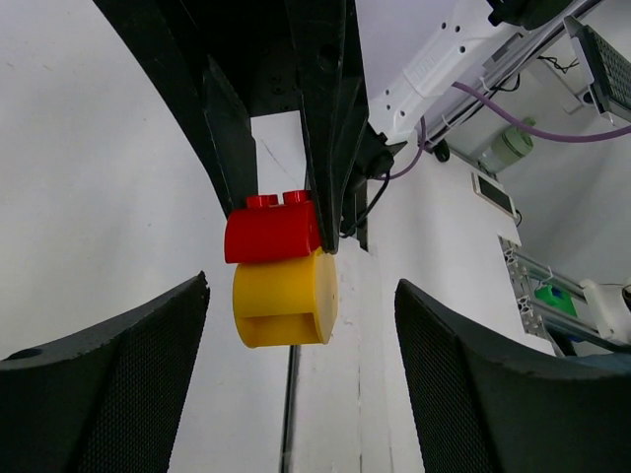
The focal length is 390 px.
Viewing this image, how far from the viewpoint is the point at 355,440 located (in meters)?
0.449

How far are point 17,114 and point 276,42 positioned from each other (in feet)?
1.359

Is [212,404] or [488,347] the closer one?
[488,347]

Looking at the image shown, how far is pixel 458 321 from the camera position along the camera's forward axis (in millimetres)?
100

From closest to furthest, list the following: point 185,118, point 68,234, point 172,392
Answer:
point 172,392 < point 185,118 < point 68,234

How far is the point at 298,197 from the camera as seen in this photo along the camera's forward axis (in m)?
0.151

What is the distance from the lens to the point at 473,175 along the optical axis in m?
0.987

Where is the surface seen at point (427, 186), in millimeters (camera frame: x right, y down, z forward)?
(247, -114, 841)

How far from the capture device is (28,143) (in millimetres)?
410

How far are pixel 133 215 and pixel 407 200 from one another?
1.704ft

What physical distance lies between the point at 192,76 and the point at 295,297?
0.086m

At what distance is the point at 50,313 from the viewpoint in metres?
0.347

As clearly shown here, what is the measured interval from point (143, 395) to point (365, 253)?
1.799 feet

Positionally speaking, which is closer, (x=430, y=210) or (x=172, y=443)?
(x=172, y=443)

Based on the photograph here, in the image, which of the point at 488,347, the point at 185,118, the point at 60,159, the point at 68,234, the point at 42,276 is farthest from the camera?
the point at 60,159

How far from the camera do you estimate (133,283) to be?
1.316ft

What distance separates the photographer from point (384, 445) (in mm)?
474

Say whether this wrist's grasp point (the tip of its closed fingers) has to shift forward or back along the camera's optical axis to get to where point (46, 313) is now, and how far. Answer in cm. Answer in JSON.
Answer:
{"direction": "forward", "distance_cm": 19.6}

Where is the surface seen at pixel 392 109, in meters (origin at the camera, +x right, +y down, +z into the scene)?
(0.102, -0.167, 0.497)

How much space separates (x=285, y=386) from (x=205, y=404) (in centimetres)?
9.3

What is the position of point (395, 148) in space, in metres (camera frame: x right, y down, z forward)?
(0.116, -0.129, 0.547)

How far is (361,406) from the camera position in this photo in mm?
478

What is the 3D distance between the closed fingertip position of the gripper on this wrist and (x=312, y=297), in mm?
17

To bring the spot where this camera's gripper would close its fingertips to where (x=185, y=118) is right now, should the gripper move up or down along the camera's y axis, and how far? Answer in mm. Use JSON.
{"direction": "up", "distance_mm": 63}

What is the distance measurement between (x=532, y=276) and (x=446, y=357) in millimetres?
960

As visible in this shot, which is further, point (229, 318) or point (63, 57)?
point (63, 57)

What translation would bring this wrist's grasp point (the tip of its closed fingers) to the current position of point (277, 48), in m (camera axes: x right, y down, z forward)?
(-0.009, -0.095, 0.006)
